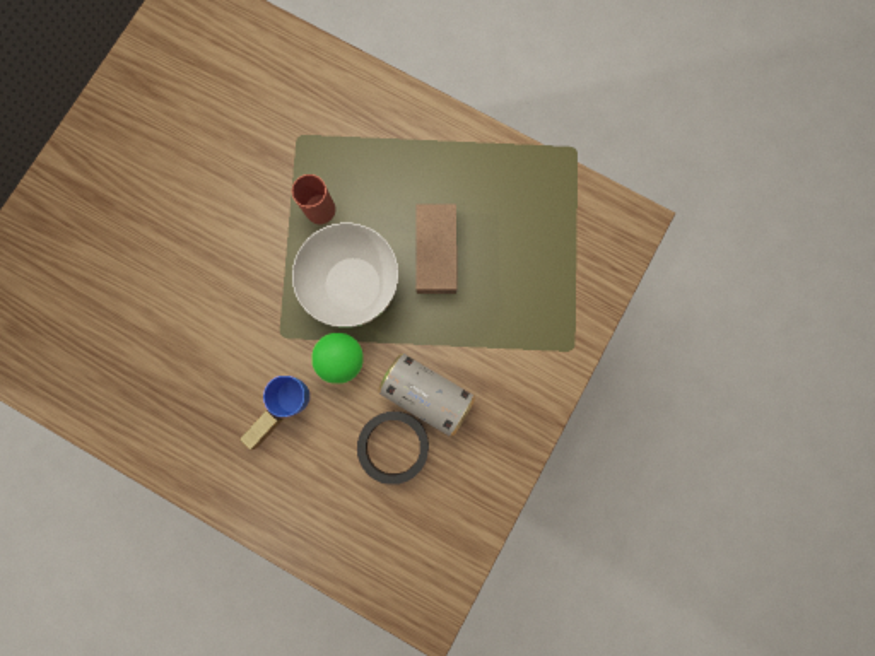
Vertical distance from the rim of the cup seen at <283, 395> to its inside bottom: 2 inches
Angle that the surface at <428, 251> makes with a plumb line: 90 degrees
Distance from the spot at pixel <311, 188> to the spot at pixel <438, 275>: 9 inches
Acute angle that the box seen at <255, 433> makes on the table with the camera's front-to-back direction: 42 degrees
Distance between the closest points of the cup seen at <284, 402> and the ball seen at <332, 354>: 1 inch
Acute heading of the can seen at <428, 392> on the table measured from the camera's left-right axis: 31 degrees
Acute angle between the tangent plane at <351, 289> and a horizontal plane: 0 degrees
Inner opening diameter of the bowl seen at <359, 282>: 6 inches
